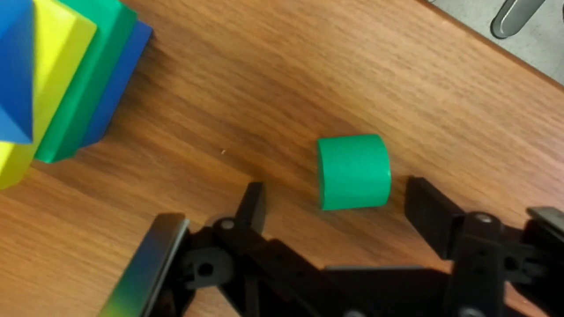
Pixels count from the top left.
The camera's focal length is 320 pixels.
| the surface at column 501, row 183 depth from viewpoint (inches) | 6.6 |
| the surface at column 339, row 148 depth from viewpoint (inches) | 5.5 |
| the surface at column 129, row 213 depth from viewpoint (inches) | 6.5 |
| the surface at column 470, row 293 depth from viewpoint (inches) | 2.9 |
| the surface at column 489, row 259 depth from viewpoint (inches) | 3.4 |
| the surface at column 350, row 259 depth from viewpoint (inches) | 6.8 |
